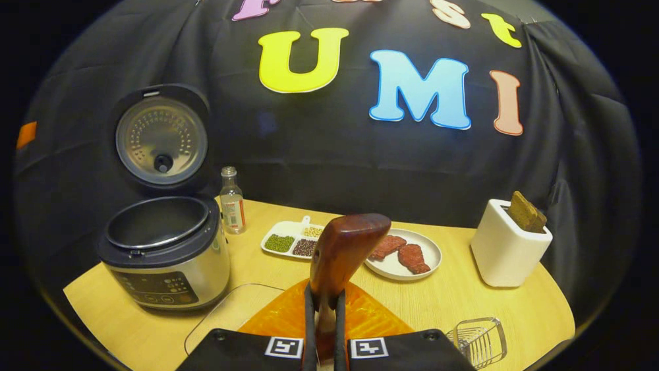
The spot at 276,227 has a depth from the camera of 562 mm.
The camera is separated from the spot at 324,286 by 96 mm.
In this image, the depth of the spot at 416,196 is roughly 693 mm.
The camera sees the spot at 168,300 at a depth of 189 mm.
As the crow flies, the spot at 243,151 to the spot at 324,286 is 711 mm.
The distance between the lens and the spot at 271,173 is 725 mm.
